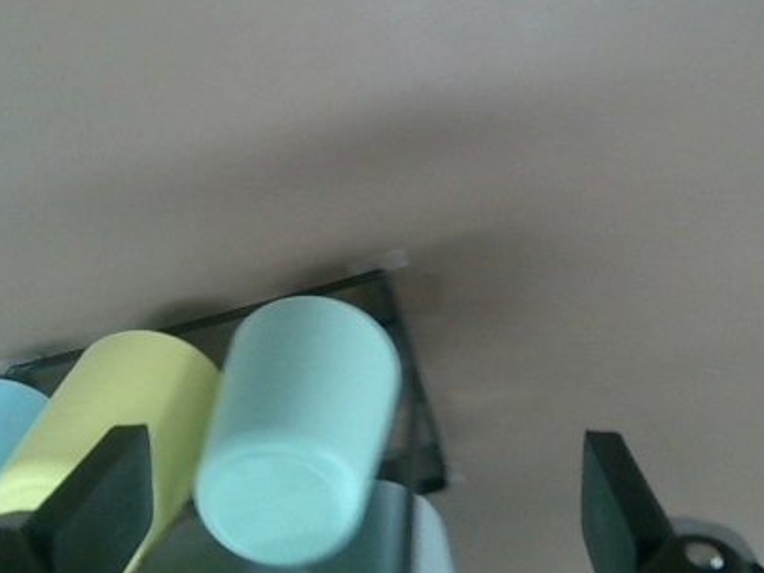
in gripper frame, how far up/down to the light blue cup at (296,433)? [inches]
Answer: down 1.5 in
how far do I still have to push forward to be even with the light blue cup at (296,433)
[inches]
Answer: ~3.3 in
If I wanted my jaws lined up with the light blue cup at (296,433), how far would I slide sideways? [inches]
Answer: left 1.2 in
